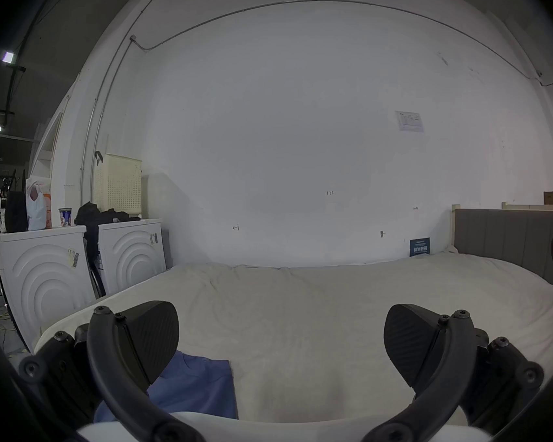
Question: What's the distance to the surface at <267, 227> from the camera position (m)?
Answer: Approximately 1.227 meters.

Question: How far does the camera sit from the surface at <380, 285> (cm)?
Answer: Approximately 71.1 centimeters.

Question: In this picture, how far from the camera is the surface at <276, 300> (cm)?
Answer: Approximately 70.6 centimeters.

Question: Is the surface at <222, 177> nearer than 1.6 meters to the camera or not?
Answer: Yes.

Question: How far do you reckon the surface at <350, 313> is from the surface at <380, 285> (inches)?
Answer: Approximately 10.6 inches.

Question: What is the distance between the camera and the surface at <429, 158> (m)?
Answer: Approximately 0.988 meters.

